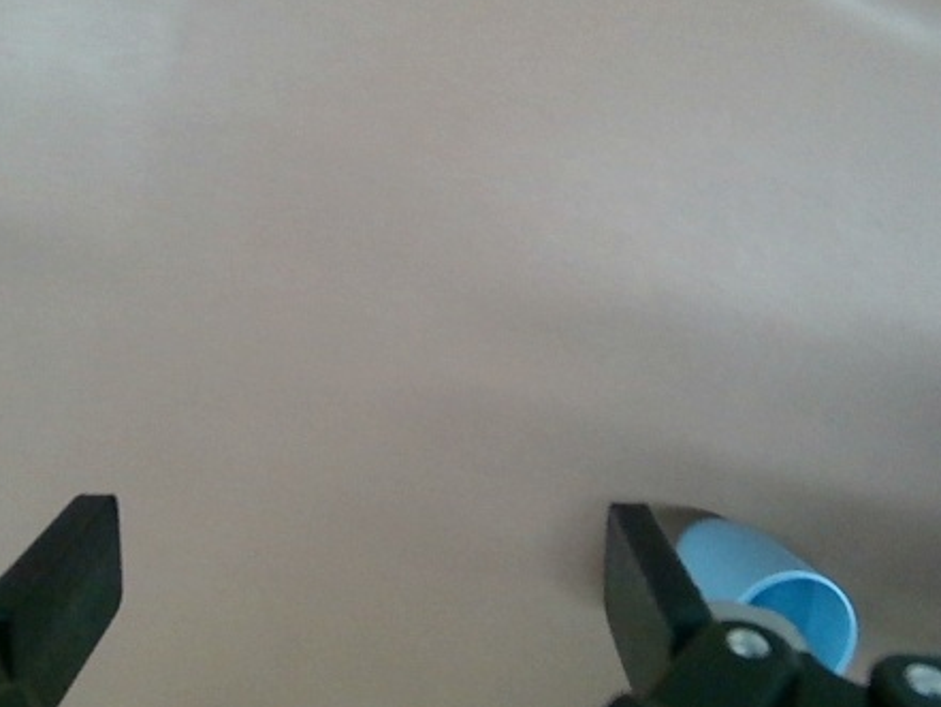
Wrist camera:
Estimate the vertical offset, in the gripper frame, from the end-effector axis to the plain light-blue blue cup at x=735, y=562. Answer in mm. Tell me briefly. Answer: It's 165 millimeters down.
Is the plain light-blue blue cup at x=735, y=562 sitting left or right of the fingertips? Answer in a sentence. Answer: Measured against the claw, the plain light-blue blue cup at x=735, y=562 lies right.
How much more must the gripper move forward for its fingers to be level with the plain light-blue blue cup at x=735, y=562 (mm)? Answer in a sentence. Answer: To be level with the plain light-blue blue cup at x=735, y=562, the gripper must still advance 321 millimeters.
